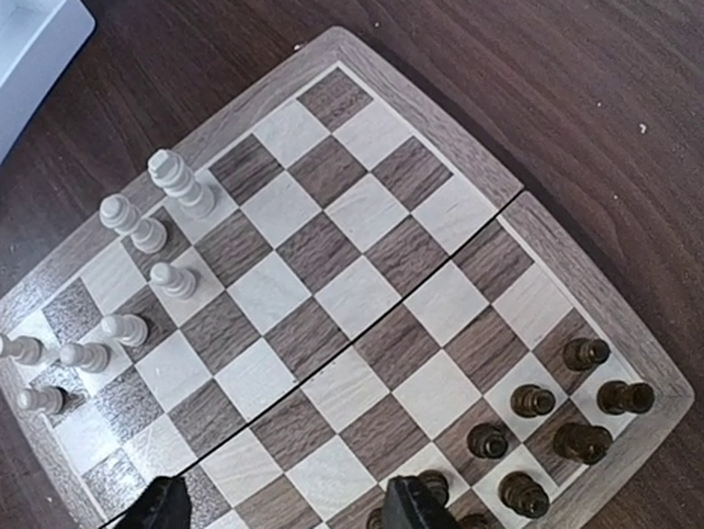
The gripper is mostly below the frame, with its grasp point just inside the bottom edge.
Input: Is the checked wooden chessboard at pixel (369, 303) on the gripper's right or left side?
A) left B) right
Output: B
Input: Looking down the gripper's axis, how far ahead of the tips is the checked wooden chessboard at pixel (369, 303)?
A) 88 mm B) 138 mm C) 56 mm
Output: B
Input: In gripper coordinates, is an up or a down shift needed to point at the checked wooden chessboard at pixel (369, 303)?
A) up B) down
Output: B
